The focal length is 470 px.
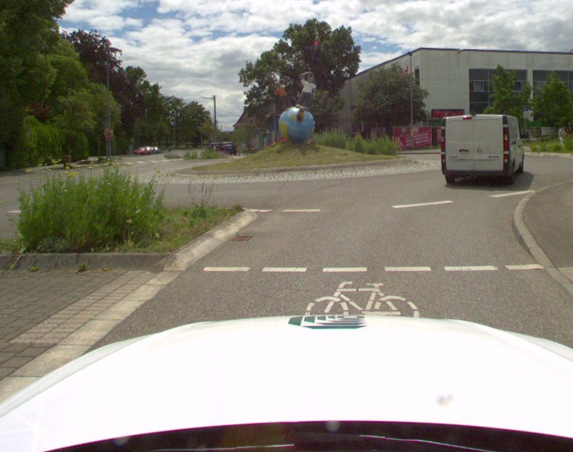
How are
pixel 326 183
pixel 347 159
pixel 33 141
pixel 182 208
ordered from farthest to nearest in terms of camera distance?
pixel 33 141 → pixel 347 159 → pixel 326 183 → pixel 182 208

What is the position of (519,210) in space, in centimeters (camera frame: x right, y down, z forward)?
(402, -25, 780)

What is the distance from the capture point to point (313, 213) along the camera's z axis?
9.27 m

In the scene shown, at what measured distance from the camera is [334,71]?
57094 millimetres

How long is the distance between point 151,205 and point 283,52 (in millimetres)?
58362

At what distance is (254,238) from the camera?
23.9 ft

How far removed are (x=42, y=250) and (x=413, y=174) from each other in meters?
12.1

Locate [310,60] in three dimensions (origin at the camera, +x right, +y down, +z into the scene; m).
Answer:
(2.91, -19.55, 53.38)

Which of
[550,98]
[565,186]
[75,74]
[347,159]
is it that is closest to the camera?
[565,186]

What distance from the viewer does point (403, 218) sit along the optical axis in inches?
326

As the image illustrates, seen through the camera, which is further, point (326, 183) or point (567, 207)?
point (326, 183)

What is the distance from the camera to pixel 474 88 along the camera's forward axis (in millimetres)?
46674

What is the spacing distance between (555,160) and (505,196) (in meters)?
12.9

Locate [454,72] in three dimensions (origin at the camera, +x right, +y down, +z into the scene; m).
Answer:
(17.83, -15.80, 45.92)

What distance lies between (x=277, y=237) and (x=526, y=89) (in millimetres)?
40716

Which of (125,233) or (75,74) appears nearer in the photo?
(125,233)

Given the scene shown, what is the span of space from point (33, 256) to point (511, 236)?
6.40 metres

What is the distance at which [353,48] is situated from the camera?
180 ft

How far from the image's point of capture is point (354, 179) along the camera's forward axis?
14921 millimetres

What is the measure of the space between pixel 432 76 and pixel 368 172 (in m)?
34.3

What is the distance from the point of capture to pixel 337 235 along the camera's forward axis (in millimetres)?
7180

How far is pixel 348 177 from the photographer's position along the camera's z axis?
15.3m

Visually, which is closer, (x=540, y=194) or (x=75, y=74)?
(x=540, y=194)
